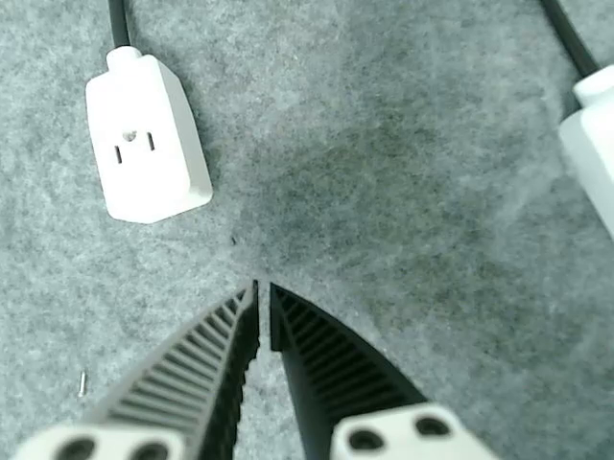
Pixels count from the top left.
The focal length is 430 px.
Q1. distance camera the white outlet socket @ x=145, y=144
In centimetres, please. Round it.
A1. That's 13 centimetres.

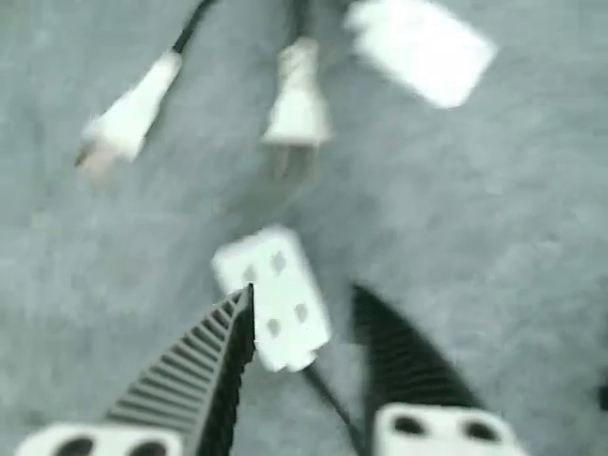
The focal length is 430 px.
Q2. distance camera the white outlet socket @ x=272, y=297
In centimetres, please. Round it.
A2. That's 16 centimetres.

